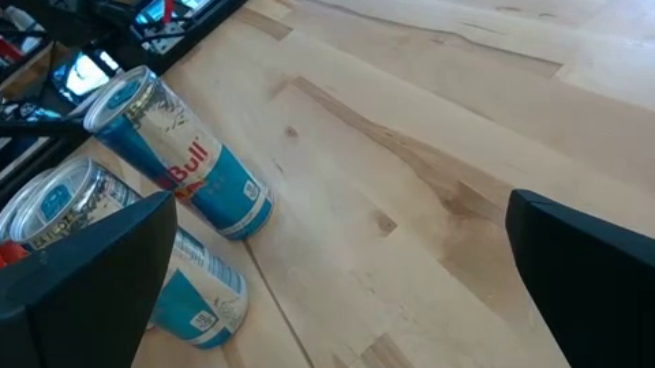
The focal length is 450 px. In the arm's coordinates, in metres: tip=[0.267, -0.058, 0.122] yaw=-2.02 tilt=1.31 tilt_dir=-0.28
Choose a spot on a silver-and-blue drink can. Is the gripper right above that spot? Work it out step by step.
Silver-and-blue drink can: pixel (141, 121)
Going straight down, the gripper lands: below the picture
Gap right in the picture ≈ -0.126 m
Gap up in the picture ≈ 0.134 m
Picture right, in the arm's axes = (cos(yaw), sin(yaw)) = (cos(-2.02), sin(-2.02)) = (-0.434, -0.901)
Picture up, in the arm's axes = (-sin(yaw), cos(yaw)) = (0.901, -0.434)
Move = gap right × picture right + gap up × picture up = -0.126 × (-0.434, -0.901) + 0.134 × (0.901, -0.434) = (0.175, 0.055) m
Goal = tip + move = (0.267, -0.058) + (0.175, 0.055) = (0.442, -0.003) m
Length of the move = √(0.175² + 0.055²) = 0.183 m
Lined up (within 0.02 m)? 0.183 ≥ 0.02, so no
